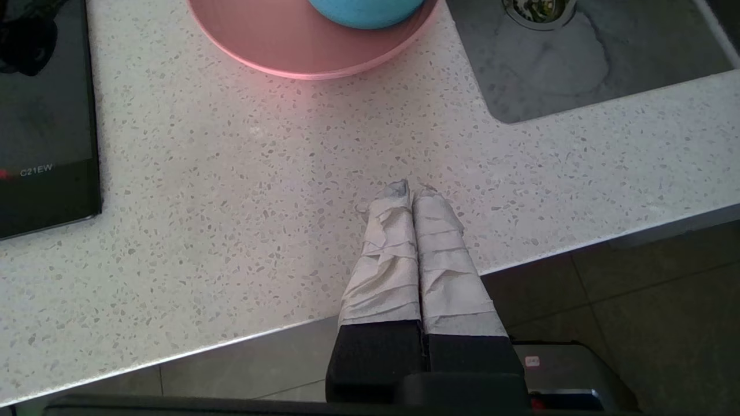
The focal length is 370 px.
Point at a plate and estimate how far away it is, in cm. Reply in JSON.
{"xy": [278, 40], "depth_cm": 29.7}
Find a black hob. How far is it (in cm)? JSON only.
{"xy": [45, 115], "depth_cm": 27.9}
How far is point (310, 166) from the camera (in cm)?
27.3
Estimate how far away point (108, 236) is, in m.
0.260
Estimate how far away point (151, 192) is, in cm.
26.9
